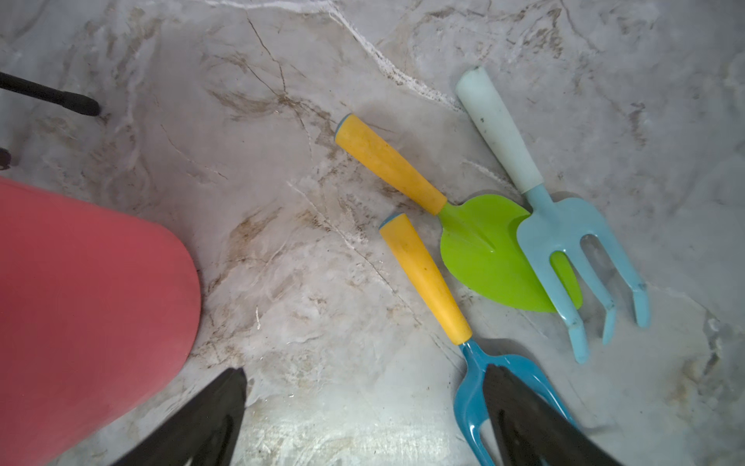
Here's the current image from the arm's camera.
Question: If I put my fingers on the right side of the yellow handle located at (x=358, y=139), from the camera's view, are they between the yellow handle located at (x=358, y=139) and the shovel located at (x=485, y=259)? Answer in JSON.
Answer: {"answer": "yes"}

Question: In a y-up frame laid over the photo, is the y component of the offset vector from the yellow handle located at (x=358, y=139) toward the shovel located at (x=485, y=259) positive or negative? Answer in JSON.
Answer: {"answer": "negative"}

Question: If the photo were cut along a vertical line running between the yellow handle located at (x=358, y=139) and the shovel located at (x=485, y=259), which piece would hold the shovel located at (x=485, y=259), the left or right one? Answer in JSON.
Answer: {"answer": "right"}

